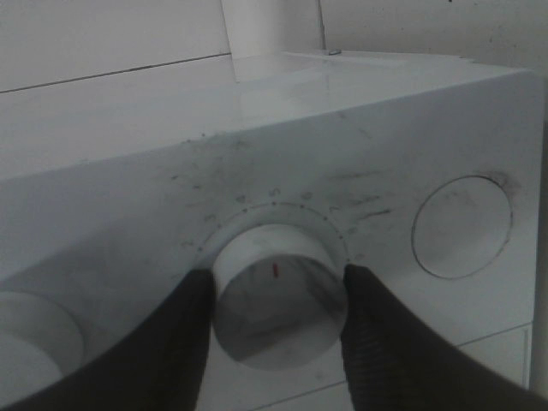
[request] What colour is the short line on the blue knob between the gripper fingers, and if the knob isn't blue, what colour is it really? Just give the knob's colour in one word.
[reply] White
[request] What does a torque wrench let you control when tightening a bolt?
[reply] How much turning force is applied
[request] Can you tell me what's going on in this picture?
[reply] Two dark gripper fingers are closing around a pale round knob with a small red mark, on the front of a worn white panel.
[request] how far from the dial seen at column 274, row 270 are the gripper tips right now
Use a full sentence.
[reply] Right now, the dial seen at column 274, row 270 is 0.6 inches from the gripper tips.
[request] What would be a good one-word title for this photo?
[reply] Knob
